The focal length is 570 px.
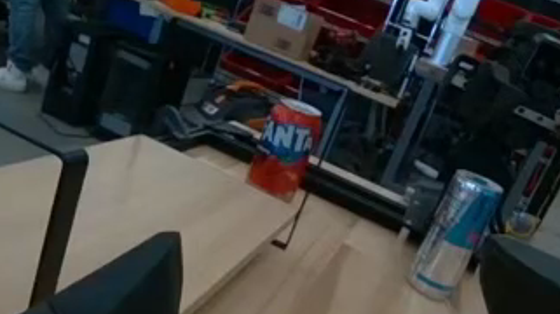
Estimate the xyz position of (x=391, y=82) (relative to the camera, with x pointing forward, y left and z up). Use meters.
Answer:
(2.987, -0.593, 0.391)

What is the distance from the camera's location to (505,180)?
2.253 feet

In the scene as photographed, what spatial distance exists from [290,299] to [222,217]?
3.69 inches

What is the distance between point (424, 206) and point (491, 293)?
0.70 metres

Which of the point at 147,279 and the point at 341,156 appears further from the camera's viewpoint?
the point at 341,156

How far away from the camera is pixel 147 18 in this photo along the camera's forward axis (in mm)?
3420

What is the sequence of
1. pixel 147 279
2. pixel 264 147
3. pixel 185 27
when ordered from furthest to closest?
pixel 185 27 > pixel 264 147 > pixel 147 279

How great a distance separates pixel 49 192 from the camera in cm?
42.0

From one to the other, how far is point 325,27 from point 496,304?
318.0 centimetres

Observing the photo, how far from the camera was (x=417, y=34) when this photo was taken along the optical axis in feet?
9.63

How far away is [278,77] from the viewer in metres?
3.43

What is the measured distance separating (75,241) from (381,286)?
33.1 cm

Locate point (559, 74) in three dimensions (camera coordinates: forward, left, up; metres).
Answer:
(0.572, -0.287, 0.085)

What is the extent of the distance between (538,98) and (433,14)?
7.222 feet

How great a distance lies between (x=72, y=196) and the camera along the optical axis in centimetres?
17.1

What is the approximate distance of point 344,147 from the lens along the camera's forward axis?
3484mm

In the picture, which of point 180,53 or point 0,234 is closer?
point 0,234

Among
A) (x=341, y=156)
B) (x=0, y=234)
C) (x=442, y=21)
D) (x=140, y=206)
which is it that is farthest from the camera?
(x=341, y=156)

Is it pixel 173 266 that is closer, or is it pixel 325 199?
pixel 173 266

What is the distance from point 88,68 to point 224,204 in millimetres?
2756

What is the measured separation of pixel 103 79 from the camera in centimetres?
312.6

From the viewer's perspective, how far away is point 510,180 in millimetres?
688

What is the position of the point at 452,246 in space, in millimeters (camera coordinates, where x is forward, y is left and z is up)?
(585, -181, -94)
